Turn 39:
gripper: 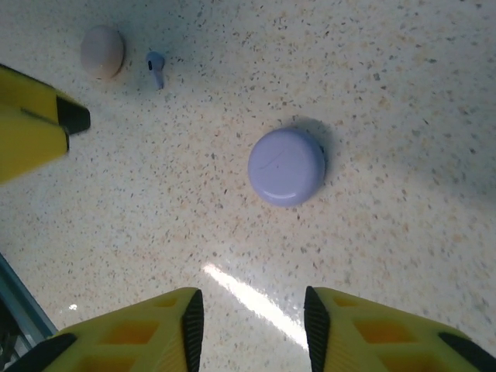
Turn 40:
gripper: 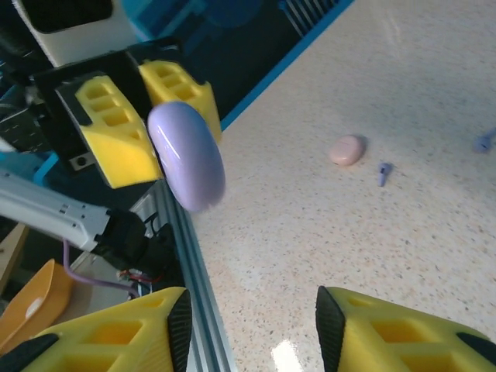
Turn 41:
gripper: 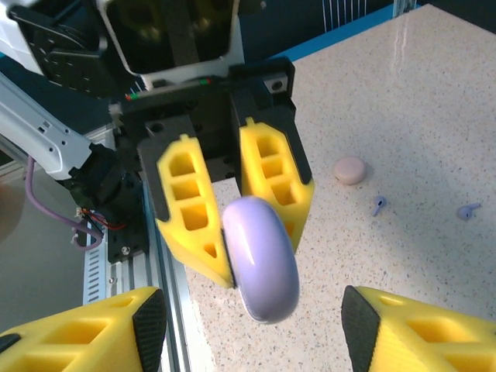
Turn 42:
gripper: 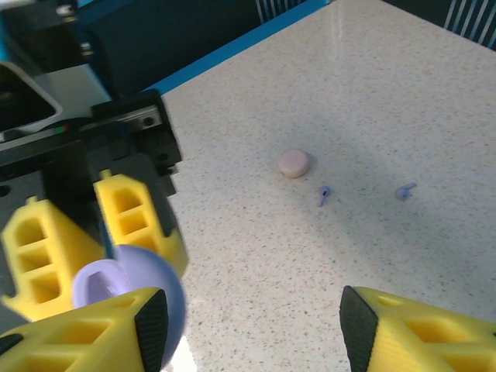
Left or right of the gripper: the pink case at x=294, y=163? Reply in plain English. The pink case at x=294, y=163? right.
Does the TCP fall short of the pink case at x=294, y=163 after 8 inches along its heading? yes
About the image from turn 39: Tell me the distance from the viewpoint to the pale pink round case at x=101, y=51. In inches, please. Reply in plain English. Estimated at 11.0 inches.
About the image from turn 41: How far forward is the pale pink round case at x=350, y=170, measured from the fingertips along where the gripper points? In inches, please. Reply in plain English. 14.3 inches.
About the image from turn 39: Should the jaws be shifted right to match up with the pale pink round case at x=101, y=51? no
